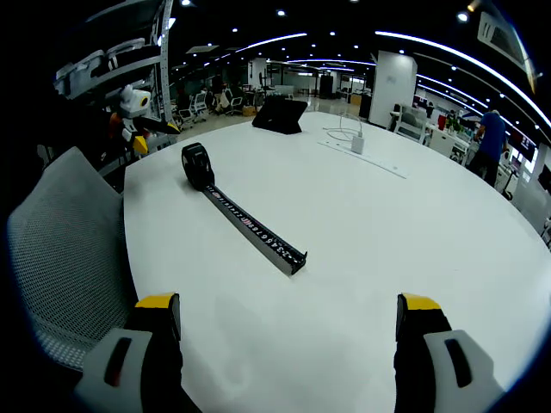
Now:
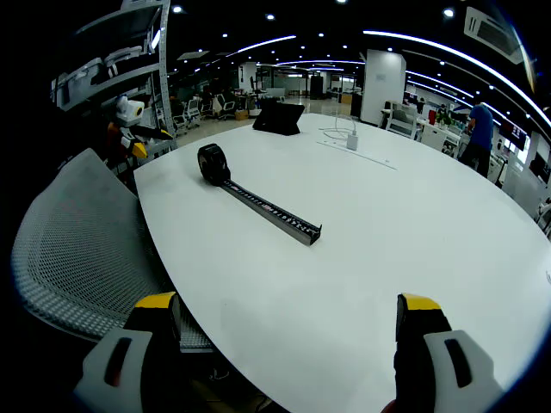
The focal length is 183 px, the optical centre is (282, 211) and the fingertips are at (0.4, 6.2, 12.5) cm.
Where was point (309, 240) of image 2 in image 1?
[290, 270]
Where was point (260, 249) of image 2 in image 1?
[233, 274]
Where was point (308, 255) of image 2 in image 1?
[288, 286]
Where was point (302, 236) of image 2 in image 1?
[283, 263]
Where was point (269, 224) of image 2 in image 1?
[247, 244]
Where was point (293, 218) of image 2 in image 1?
[274, 238]
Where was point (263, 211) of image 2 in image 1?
[242, 226]
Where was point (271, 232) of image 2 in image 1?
[249, 254]
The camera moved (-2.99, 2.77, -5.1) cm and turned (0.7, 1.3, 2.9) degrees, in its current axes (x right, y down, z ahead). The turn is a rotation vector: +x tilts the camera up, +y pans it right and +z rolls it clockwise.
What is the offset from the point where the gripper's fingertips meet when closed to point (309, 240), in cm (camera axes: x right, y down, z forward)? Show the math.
Match in image 1: (290, 270)
Lens distortion: small
Corrected for the turn = (290, 270) rotated by (-0.7, -1.3, -2.9) degrees = (289, 272)
Shift in y = 272 − 240 = 32 px
Pixels from centre = 272 − 211 = 61 px
Depth = (focal length × move down − pixels from centre × move ahead) ÷ shift = (183 × 2.77 − 61 × (-5.1)) ÷ 32 = (506.91 − (-311.1)) ÷ 32 = 818.01 ÷ 32 = 25.6 cm
Right of the camera ≈ 3.7 cm
Down from the camera ≈ 4.2 cm
Offset = (right, down, depth) − fingertips = (3.7, 4.2, 25.6) − (0.4, 6.2, 12.5) = (3.3, -2.0, 13.1) cm
Would the fingertips close on that exact spot? no
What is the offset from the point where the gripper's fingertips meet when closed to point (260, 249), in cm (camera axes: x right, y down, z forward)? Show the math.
Match in image 1: (233, 274)
Lens distortion: too large to triangulate
Depth ≈ 25.5 cm
Right of the camera ≈ -3.2 cm
Down from the camera ≈ 5.4 cm
Offset = (right, down, depth) − fingertips = (-3.2, 5.4, 25.5) − (0.4, 6.2, 12.5) = (-3.6, -0.8, 13.0) cm
Would the fingertips close on that exact spot? no
